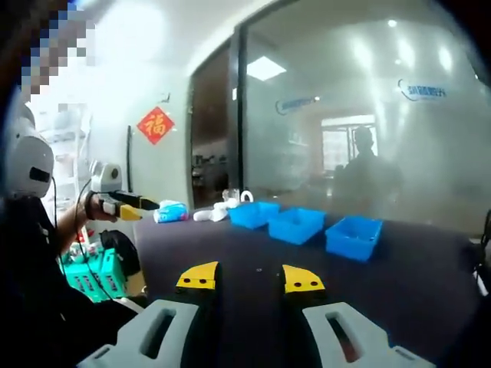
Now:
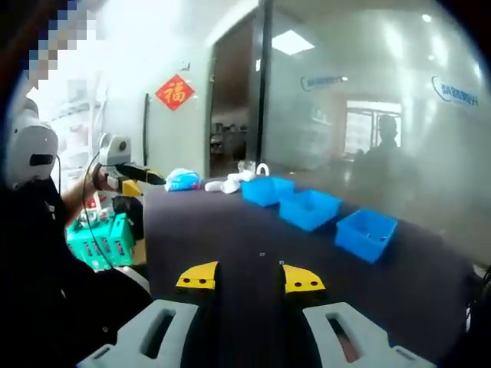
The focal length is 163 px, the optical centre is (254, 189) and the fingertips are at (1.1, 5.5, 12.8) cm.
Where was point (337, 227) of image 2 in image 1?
[326, 235]
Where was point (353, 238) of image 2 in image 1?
[343, 243]
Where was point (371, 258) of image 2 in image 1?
[363, 257]
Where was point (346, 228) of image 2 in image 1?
[335, 234]
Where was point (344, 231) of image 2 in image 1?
[334, 238]
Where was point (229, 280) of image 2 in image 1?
[228, 290]
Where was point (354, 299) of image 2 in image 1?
[353, 298]
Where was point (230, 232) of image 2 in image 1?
[224, 254]
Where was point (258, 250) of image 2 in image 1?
[254, 267]
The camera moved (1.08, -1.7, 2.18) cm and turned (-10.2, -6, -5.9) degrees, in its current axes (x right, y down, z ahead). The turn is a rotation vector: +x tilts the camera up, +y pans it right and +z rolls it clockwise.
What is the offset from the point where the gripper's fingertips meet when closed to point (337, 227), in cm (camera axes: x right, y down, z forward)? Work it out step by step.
Same point in image 1: (326, 235)
Lens distortion: too large to triangulate
Estimated depth ≈ 31.3 cm
Right of the camera ≈ 18.2 cm
Down from the camera ≈ 8.3 cm
From the fingertips = (right, down, depth) - fingertips = (18.2, 8.3, 31.3) - (1.1, 5.5, 12.8) = (17.1, 2.8, 18.5) cm
Is that point where the fingertips would close? no
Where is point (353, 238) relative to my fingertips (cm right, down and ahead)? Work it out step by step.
Same point in image 1: (343, 243)
Lens distortion: too large to triangulate
Estimated depth ≈ 27.9 cm
Right of the camera ≈ 20.4 cm
Down from the camera ≈ 10.2 cm
From the fingertips = (right, down, depth) - fingertips = (20.4, 10.2, 27.9) - (1.1, 5.5, 12.8) = (19.3, 4.7, 15.1) cm
Is that point where the fingertips would close? no
